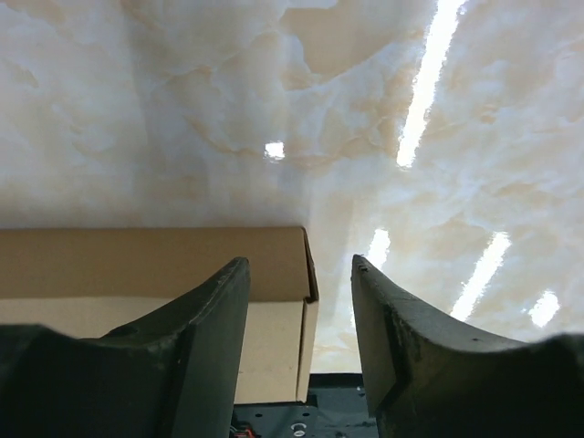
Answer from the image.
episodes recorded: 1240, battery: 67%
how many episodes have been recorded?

1240 episodes have been recorded.

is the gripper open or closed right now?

the gripper is open.

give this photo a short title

gripper over a cardboard box

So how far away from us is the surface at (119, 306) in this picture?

In this image, the depth of the surface at (119, 306) is roughly 151 mm.

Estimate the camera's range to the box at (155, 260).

The range from the camera to the box at (155, 260) is 167 mm.

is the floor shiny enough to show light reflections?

yes, it is

